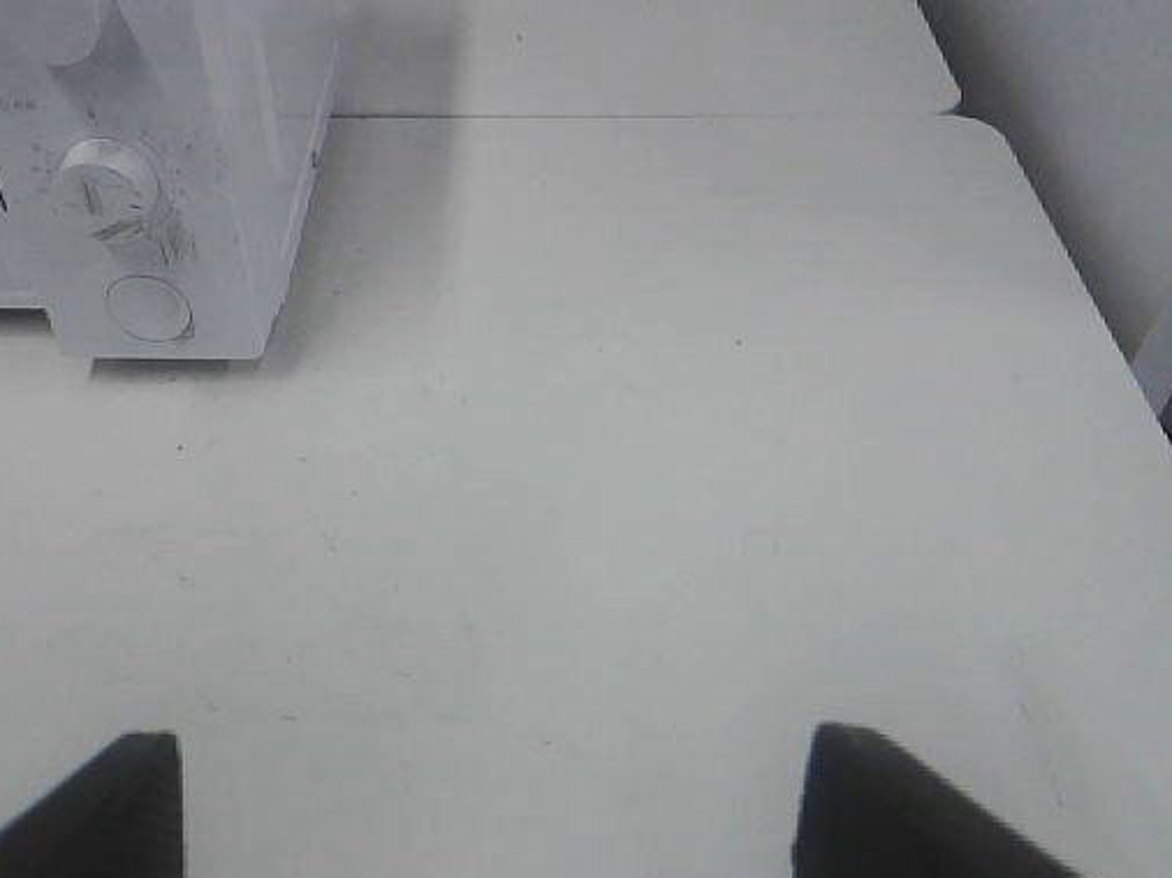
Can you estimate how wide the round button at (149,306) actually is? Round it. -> I'd say 4 centimetres.
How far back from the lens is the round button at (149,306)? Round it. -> I'd estimate 51 centimetres.
